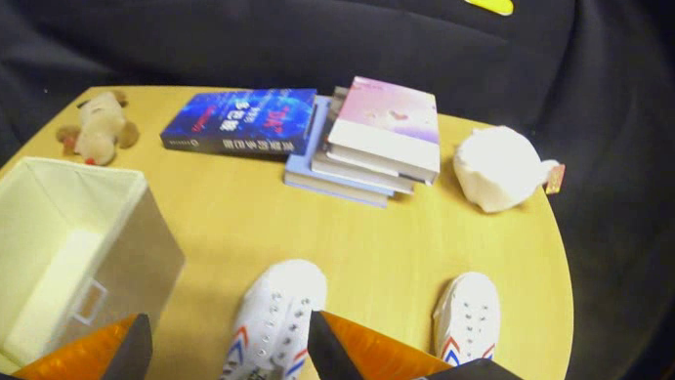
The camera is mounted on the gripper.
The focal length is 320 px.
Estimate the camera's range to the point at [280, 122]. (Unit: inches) The z-distance from the camera to the point at [280, 122] is 19.9 in.
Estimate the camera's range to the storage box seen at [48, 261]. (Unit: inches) The z-distance from the camera to the storage box seen at [48, 261] is 11.8 in.
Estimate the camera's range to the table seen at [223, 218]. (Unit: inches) The z-distance from the camera to the table seen at [223, 218] is 16.9 in.
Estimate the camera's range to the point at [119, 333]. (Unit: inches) The z-distance from the camera to the point at [119, 333] is 3.8 in.
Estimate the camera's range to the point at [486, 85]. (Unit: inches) The z-distance from the camera to the point at [486, 85] is 30.4 in.
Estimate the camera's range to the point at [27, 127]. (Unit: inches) The z-distance from the camera to the point at [27, 127] is 26.7 in.
